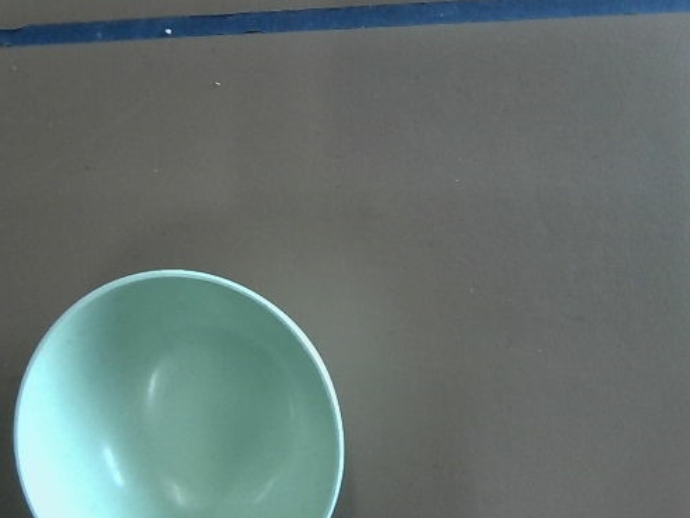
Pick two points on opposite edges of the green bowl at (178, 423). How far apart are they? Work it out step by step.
Physical size ≈ 13.6 cm
Edge pixels: (14, 438), (342, 438)
Size in the image = 342 - 14 = 328 px
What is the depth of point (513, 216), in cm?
29.3
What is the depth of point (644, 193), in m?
0.29
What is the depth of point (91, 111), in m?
0.32
